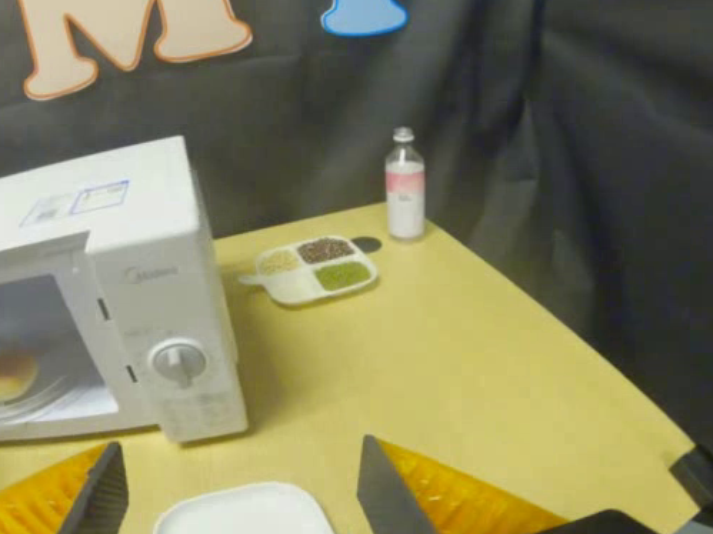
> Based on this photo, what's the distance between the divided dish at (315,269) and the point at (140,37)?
The divided dish at (315,269) and the point at (140,37) sit about 473 mm from each other.
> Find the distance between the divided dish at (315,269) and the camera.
In this image, the depth of the divided dish at (315,269) is roughly 645 mm.
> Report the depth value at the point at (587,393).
The distance from the camera to the point at (587,393) is 419 mm.
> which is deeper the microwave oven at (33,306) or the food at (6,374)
Ranking the microwave oven at (33,306) and the food at (6,374) by depth, the farther comes out as the microwave oven.
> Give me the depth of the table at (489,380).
Judging by eye, the table at (489,380) is 455 mm from the camera.
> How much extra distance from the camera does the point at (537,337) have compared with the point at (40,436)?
Relative to the point at (40,436), the point at (537,337) is further back by 148 mm.
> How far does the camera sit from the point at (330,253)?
The depth of the point at (330,253) is 680 mm.
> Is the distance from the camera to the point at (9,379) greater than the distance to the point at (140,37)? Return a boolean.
False
